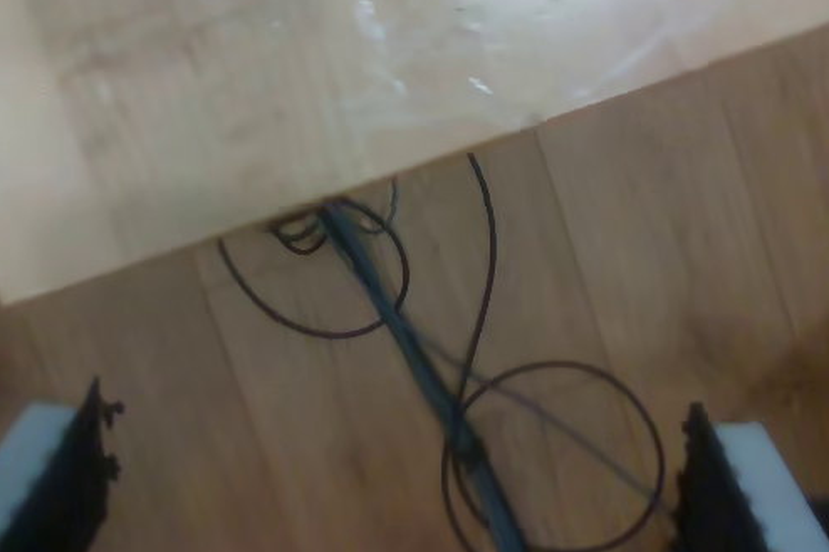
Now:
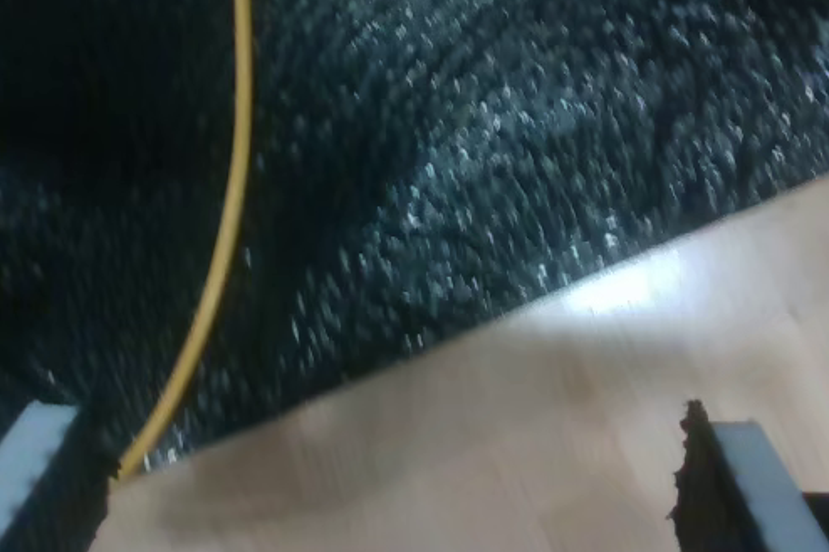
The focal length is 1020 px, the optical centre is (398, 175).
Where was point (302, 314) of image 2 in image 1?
out of view
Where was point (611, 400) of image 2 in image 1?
out of view
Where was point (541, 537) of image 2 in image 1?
out of view
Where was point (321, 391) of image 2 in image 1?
out of view
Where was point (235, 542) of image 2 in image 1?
out of view
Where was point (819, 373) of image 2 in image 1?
out of view
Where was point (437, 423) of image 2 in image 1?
out of view
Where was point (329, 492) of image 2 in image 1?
out of view
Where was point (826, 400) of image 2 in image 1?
out of view
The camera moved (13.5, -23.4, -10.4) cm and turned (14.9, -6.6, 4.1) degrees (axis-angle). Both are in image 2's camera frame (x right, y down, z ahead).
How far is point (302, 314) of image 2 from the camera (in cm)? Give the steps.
In image 1: out of view, so can't triangulate
Estimated depth ≈ 37.4 cm
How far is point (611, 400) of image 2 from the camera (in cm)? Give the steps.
In image 1: out of view, so can't triangulate
Estimated depth ≈ 35.7 cm
